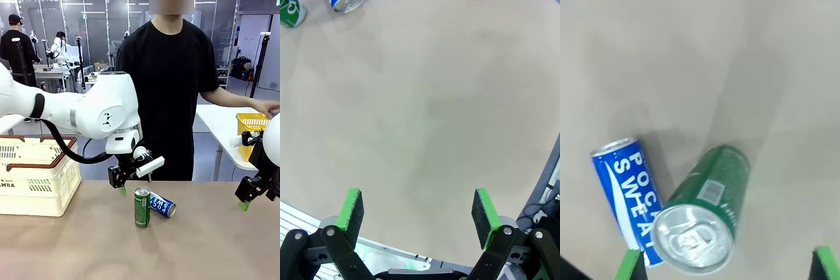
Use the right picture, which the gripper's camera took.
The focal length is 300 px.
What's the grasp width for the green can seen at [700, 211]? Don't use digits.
Five centimetres
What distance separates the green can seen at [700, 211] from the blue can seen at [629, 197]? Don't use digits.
Thirteen centimetres
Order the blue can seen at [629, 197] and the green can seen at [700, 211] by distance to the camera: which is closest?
The green can
